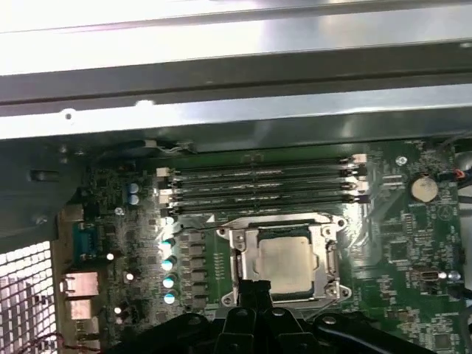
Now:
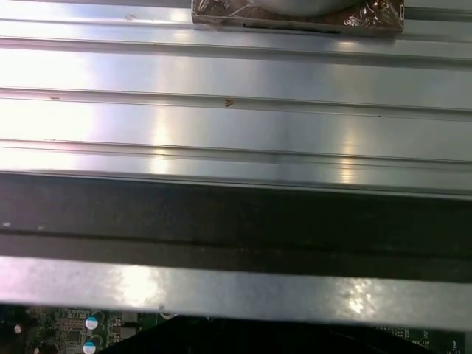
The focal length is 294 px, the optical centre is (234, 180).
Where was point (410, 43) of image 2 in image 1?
out of view
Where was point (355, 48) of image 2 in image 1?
out of view
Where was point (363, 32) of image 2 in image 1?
out of view
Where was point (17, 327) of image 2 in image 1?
[109, 254]
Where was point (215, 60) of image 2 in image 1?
[230, 25]
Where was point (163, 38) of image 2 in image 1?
[183, 11]
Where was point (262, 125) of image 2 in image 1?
hidden
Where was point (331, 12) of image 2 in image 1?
out of view
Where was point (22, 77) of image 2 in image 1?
[68, 61]
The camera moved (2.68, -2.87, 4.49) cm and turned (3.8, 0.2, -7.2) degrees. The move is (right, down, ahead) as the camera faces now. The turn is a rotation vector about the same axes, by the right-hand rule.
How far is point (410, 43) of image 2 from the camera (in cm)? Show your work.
Match in image 1: out of view, so can't triangulate
Estimated depth ≈ 22.2 cm
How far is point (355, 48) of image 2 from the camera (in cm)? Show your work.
Match in image 1: out of view, so can't triangulate
Estimated depth ≈ 22.2 cm
